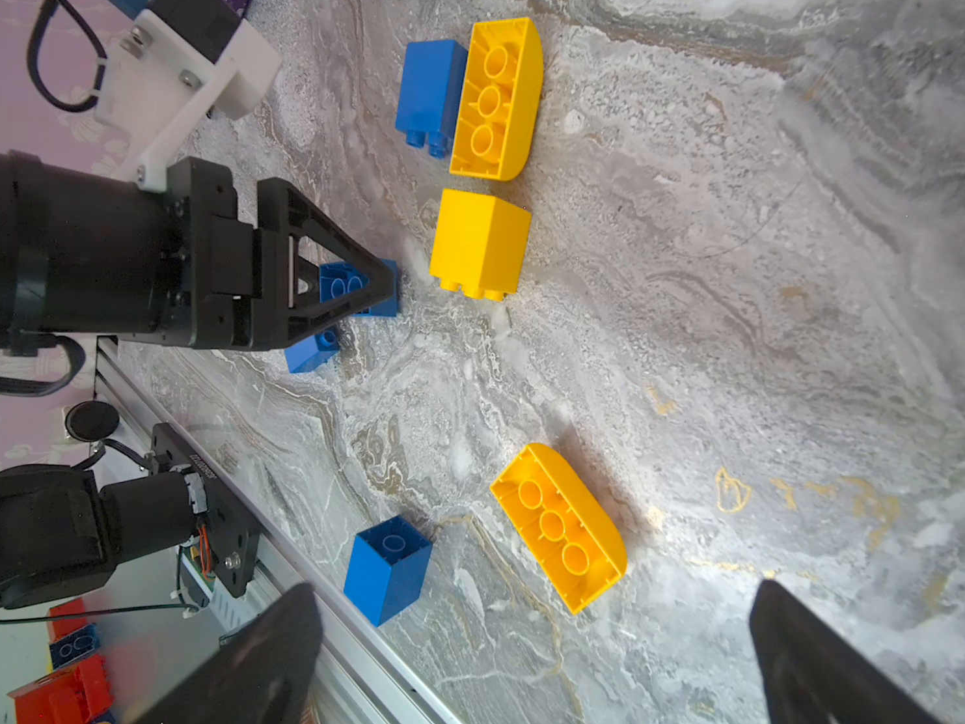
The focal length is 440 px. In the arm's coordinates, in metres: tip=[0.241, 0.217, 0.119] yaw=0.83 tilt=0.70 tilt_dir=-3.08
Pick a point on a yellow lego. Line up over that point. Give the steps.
Yellow lego: at (569, 533)
Spot straight below the gripper: (663, 485)
Gap right in the image ≈ -0.036 m
Gap up in the image ≈ -0.021 m
Image right, in the arm's axes = (cos(yaw), sin(yaw)) = (cos(0.83), sin(0.83)) = (0.675, 0.738)
Image up, in the arm's axes = (-sin(yaw), cos(yaw)) = (-0.738, 0.675)
Move = gap right × image right + gap up × image up = -0.036 × (0.675, 0.738) + (-0.021) × (-0.738, 0.675) = (-0.009, -0.041) m
Target = tip + move = (0.241, 0.217) + (-0.009, -0.041) = (0.232, 0.176) m
Distance to move = √((-0.009)² + (-0.041)²) = 0.042 m
Lined up already (within 0.02 m)? 0.042 ≥ 0.02, so no
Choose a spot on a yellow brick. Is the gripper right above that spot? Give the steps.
Yellow brick: at (482, 226)
Spot straight below the gripper: (663, 485)
Gap right in the image ≈ -0.072 m
Gap up in the image ≈ 0.107 m
Image right, in the arm's axes = (cos(yaw), sin(yaw)) = (cos(0.83), sin(0.83)) = (0.675, 0.738)
Image up, in the arm's axes = (-sin(yaw), cos(yaw)) = (-0.738, 0.675)
Move = gap right × image right + gap up × image up = -0.072 × (0.675, 0.738) + 0.107 × (-0.738, 0.675) = (-0.128, 0.019) m
Target = tip + move = (0.241, 0.217) + (-0.128, 0.019) = (0.113, 0.236) m
Distance to move = √((-0.128)² + 0.019²) = 0.129 m
Lined up (within 0.02 m)? 0.129 ≥ 0.02, so no
